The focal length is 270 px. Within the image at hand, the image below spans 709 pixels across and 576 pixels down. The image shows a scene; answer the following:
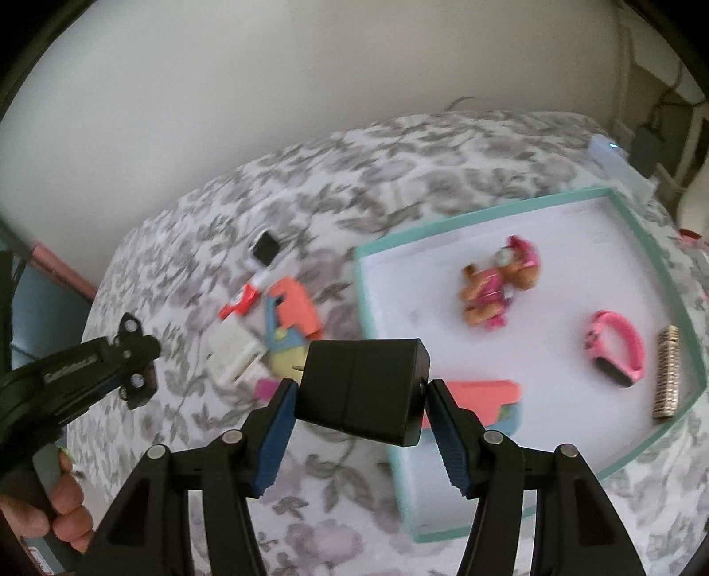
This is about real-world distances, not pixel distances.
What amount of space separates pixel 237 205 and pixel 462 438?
44.5cm

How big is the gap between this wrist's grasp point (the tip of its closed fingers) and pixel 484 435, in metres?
0.07

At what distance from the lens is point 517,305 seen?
193mm

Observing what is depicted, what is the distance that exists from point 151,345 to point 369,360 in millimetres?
167

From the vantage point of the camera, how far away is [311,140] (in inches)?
16.10

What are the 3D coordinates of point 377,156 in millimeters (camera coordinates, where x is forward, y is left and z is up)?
(329, -26, 214)

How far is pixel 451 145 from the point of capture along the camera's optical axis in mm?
300

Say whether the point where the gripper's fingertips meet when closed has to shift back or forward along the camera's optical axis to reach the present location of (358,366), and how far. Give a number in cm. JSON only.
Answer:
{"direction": "back", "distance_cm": 2.4}

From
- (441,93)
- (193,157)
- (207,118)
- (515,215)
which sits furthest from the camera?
(193,157)

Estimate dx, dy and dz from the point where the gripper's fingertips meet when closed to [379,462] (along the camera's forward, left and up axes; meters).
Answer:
(0.052, -0.014, -0.076)

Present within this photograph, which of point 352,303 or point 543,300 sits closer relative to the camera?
point 543,300

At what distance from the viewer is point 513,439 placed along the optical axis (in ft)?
0.51

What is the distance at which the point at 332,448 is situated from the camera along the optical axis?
7.74 inches

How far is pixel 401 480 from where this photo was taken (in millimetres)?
149

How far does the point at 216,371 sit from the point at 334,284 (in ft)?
0.45

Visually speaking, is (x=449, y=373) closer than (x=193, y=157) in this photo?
Yes

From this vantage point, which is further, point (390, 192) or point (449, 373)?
point (390, 192)

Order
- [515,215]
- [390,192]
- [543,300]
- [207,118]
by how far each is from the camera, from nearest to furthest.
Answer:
[543,300] → [515,215] → [390,192] → [207,118]

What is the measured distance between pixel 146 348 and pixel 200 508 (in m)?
0.19

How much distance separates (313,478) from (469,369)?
15.0 centimetres

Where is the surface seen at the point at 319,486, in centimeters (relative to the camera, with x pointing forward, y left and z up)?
(18.5, 3.2, -14.0)

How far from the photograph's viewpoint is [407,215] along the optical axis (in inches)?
10.49

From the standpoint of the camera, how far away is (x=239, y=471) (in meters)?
0.06

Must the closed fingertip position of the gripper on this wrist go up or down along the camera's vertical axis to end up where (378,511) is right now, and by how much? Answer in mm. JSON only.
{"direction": "down", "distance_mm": 113}

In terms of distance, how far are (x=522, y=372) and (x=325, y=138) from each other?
0.45m

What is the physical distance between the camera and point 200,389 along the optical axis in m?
0.26

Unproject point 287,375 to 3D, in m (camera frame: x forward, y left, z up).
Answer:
(0.220, 0.060, -0.053)
